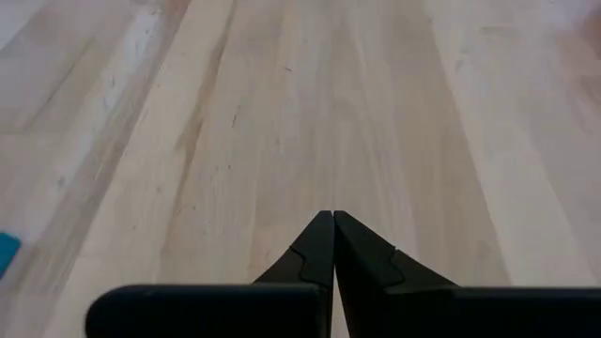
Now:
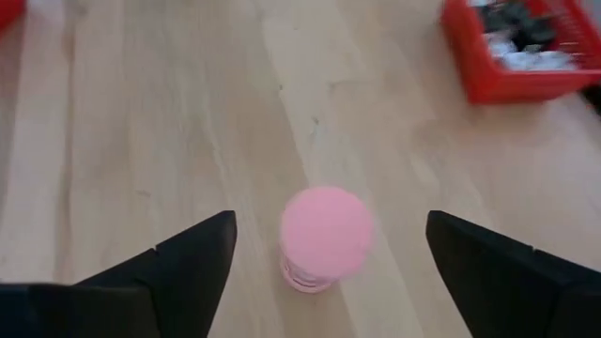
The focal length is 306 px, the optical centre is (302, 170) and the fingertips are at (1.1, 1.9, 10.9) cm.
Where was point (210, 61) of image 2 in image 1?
out of view
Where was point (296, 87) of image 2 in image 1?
[446, 23]
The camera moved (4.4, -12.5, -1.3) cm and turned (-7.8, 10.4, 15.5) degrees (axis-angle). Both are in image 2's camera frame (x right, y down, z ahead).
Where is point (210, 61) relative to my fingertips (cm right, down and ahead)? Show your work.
Same point in image 1: out of view, so can't triangulate
Depth by eye ≈ 30.6 cm
Right of the camera = (x − centre x) × depth / focal length = (210 − 302) × 30.6 / 306 = -9.2 cm
Down from the camera = (y − centre y) × depth / focal length = (61 − 170) × 30.6 / 306 = -10.9 cm
From the fingertips = (right, down, depth) − fingertips = (-9.2, -10.9, 30.6) − (1.1, 1.9, 10.9) = (-10.3, -12.8, 19.7) cm
Between the fingers? no
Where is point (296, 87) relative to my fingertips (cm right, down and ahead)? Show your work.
Same point in image 1: (446, 23)
Lens distortion: small
With the camera's turn undone = (446, 23) rotated by (7.8, -10.4, -15.5) degrees = (342, -49)
Parallax in y = -49 − 87 = -136 px
Pixels from centre = -49 − 170 = -219 px
Depth = (focal length × move down − pixels from centre × move ahead) / parallax = (306 × (-12.5) − (-219) × (-1.3)) / (-136) = (-3825 − 284.7) / (-136) = -4109.7 / (-136) = 30.2 cm
Right of the camera = (x − centre x) × depth / focal length = (296 − 302) × 30.2 / 306 = -0.6 cm
Down from the camera = (y − centre y) × depth / focal length = (87 − 170) × 30.2 / 306 = -8.2 cm
From the fingertips = (right, down, depth) − fingertips = (-0.6, -8.2, 30.2) − (1.1, 1.9, 10.9) = (-1.7, -10.1, 19.3) cm
Between the fingers? no
